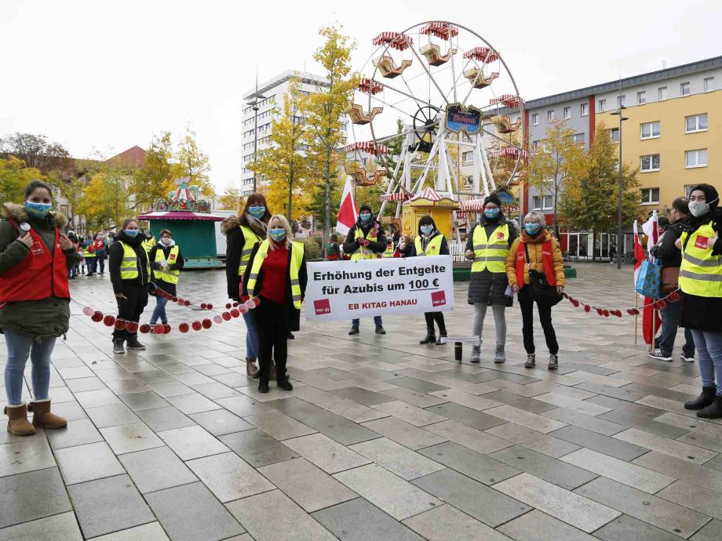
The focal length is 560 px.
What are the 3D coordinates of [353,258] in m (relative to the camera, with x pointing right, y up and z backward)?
(-0.12, 0.19, -8.85)

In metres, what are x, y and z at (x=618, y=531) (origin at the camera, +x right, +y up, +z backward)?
(1.38, -1.41, -3.01)

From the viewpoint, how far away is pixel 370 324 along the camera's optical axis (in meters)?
11.4

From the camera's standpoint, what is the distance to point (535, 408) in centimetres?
527

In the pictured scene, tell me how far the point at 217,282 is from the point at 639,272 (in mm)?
18630

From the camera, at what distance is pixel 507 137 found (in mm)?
40438

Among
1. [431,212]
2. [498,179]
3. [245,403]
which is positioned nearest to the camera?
[245,403]

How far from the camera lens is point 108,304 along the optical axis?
14.9 m

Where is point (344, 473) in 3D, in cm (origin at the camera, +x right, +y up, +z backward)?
(-11, -137, -377)

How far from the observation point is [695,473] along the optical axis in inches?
148

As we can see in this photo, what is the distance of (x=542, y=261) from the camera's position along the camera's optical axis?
6.82 m

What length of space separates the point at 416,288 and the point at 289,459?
15.2 feet

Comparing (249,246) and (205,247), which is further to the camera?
(205,247)

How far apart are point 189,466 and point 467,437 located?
2119 mm

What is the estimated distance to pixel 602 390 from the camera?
5898 mm

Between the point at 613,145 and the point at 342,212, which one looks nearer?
the point at 342,212

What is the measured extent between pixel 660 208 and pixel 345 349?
4499cm

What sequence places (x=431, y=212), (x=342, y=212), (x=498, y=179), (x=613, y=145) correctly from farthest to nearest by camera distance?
(x=613, y=145) > (x=498, y=179) > (x=431, y=212) > (x=342, y=212)

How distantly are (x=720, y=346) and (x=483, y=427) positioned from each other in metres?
2.25

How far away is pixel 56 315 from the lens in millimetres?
4586

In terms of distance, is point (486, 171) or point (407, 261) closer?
point (407, 261)

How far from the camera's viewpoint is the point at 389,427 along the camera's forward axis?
15.5 ft

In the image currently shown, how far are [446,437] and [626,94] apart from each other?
5192 centimetres
